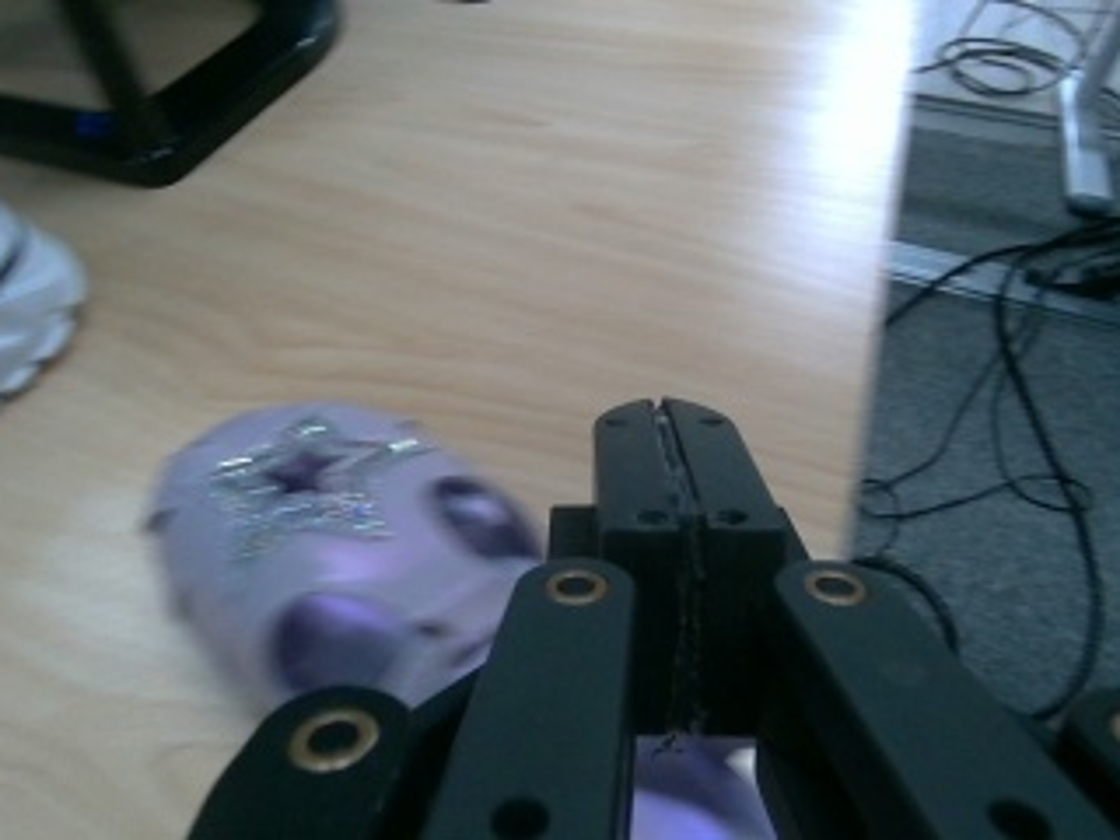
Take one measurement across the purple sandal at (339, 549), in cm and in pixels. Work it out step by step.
Real size: about 6.1 cm
Edge pixels: (213, 657), (450, 455)
Size in the image = sqrt((450 - 213)^2 + (657 - 455)^2) = 311 px
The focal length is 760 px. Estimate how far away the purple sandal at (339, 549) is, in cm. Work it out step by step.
Distance = focal length * real size / size in the image = 760 * 6.1 / 311 = 14.9 cm
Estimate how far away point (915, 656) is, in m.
0.06
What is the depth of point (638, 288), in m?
0.27
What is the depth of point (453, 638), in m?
0.13
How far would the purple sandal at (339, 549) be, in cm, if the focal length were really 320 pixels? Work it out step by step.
Distance = focal length * real size / size in the image = 320 * 6.1 / 311 = 6.3 cm
